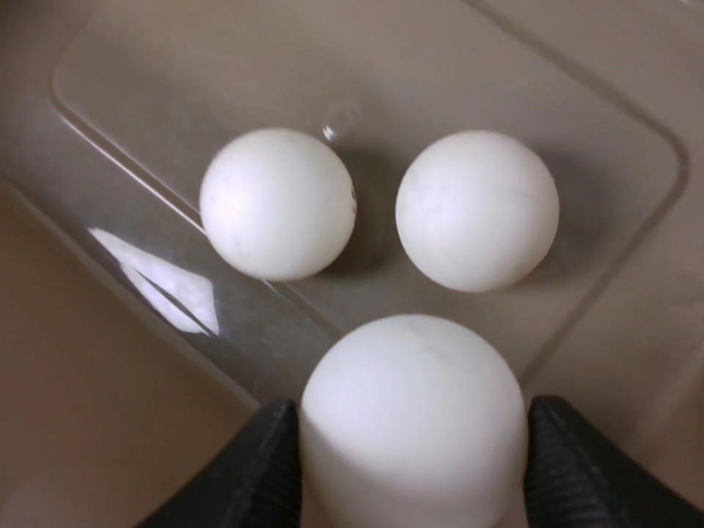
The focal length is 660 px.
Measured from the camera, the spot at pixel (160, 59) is 21.0cm away.
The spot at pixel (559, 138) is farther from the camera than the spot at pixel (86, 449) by 3.7cm.
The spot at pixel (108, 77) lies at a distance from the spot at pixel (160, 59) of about 1.8cm.
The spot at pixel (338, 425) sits 10.5cm from the camera.
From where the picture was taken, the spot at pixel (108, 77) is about 21.4cm away.
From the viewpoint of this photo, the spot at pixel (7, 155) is 21.9cm away.
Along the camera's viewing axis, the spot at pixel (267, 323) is 19.7cm out.
